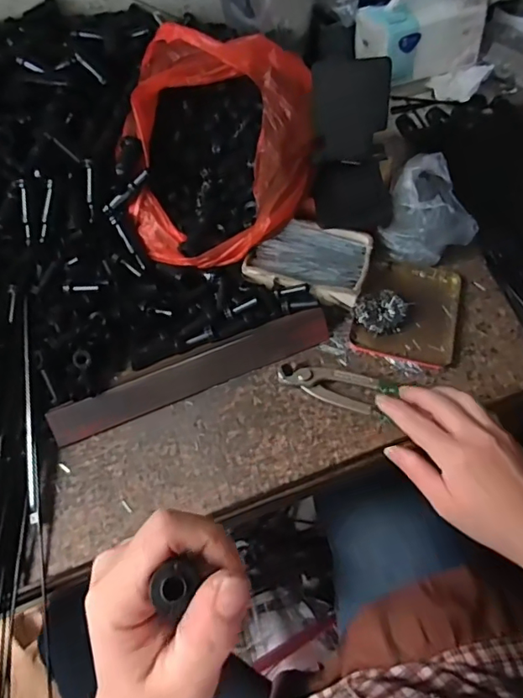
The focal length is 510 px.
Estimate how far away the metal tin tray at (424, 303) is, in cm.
53.6
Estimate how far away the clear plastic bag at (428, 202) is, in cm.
57.6
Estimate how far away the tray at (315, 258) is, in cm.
55.7
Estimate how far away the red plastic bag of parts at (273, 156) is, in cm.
55.3
